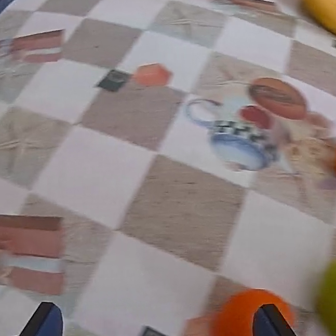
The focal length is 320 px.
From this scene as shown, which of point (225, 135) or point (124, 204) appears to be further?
point (225, 135)

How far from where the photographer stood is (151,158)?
0.701 feet

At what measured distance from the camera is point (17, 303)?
0.161m

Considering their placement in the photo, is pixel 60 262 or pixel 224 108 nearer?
pixel 60 262

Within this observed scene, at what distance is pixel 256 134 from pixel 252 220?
0.223 ft

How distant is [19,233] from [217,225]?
125 mm

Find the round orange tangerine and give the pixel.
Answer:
(245, 331)

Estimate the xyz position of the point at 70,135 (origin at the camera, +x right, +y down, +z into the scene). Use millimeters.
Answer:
(-70, -25, 223)

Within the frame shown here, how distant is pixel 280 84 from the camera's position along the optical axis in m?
0.253

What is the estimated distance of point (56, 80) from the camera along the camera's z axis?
0.826 ft

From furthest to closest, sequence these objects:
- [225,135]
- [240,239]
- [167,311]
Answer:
[225,135]
[240,239]
[167,311]

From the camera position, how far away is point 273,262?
180 millimetres

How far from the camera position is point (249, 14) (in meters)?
0.306

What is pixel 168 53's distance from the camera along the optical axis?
26.7 centimetres

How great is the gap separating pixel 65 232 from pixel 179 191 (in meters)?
0.076

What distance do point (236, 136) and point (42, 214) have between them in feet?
0.469

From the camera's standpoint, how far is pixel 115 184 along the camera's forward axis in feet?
0.666

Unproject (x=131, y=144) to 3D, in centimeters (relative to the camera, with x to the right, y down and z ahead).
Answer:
(-2.5, -1.6, 21.9)
